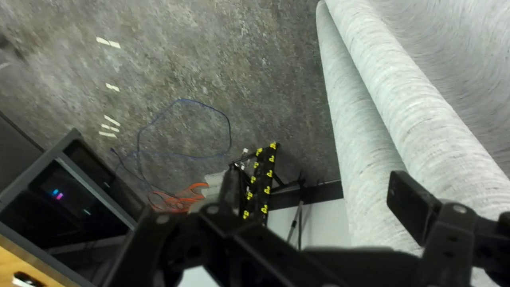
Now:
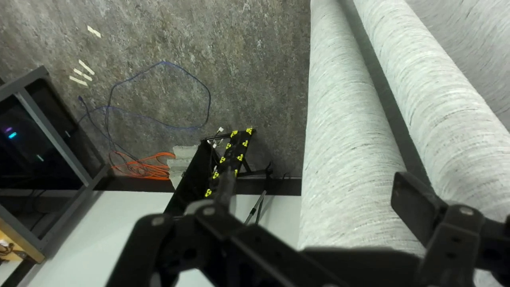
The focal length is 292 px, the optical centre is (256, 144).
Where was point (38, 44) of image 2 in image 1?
[67, 110]
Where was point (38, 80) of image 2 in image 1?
[72, 142]
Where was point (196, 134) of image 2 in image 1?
[223, 159]
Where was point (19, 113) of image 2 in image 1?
[61, 174]
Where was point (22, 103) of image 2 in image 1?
[63, 165]
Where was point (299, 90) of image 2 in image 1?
[312, 96]
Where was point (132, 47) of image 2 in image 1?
[148, 93]
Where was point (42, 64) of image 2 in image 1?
[74, 126]
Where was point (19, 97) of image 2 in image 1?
[59, 160]
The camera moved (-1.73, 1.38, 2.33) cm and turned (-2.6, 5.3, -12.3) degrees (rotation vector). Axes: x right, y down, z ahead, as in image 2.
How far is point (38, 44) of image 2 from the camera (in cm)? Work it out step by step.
In image 1: (67, 110)
Lens distortion: small
With the camera's turn undone = (67, 110) rotated by (2.6, -5.3, 12.3) degrees = (38, 48)
Parallax in y = 48 − 44 = 4 px, too small to triangulate
Depth by eye ≈ 187.9 cm
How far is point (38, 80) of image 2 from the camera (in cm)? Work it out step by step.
In image 1: (72, 142)
Lens distortion: small
With the camera's turn undone = (72, 142) rotated by (2.6, -5.3, 12.3) degrees = (38, 83)
Parallax in y = 83 − 80 = 3 px, too small to triangulate
Depth by eye ≈ 200.6 cm
